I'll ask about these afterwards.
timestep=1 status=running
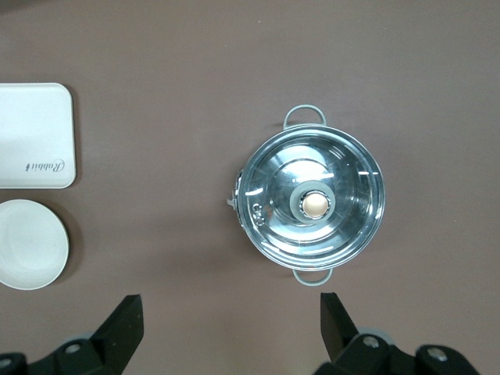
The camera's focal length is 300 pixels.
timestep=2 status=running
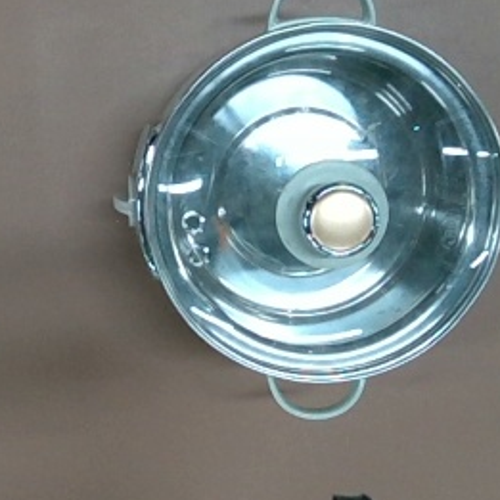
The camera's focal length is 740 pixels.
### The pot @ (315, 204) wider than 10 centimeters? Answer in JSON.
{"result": true}

